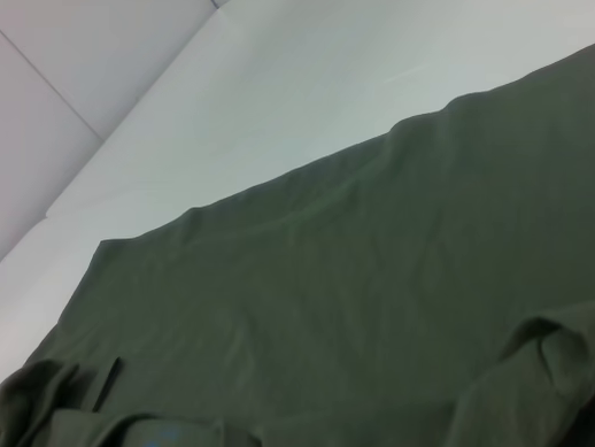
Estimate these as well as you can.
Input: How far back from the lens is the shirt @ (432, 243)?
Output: Looks like 37.5 cm.
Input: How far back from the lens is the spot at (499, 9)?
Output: Looks like 56.4 cm.
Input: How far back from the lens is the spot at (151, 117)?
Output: Looks like 104.8 cm.
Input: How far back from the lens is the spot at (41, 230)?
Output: Looks like 96.3 cm.
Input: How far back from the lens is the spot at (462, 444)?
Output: Looks like 26.6 cm.
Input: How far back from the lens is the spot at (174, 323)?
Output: Looks like 48.7 cm.
